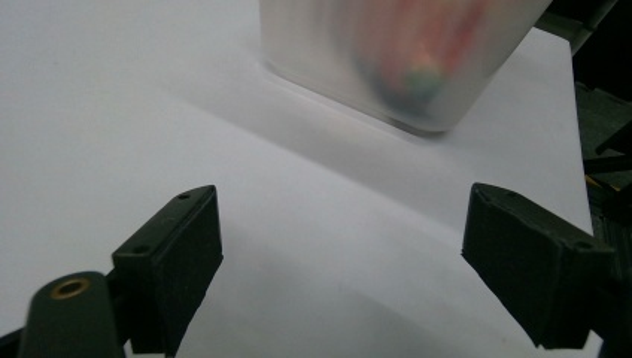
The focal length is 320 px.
I'm trying to figure out if pixel 489,64 or pixel 568,231 is closer to the camera. Which?
Pixel 568,231
Between the frosted bin at pixel 403,60 and pixel 351,124, how far is it? A rough figure will do.
4 cm
So how far is pixel 81,84 from pixel 553,129? A rough figure will do.
30 cm
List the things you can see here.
Black gripper jaws, white table, translucent container with colorful contents
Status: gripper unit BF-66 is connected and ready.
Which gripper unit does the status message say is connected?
BF-66
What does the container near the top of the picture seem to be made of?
Translucent plastic
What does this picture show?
A robot gripper's two open black jaws are over a white tabletop, with a translucent container holding blurry reddish and dark contents near the top.
How far does the camera sit from the frosted bin at pixel 403,60? A rough figure will do.
16 cm
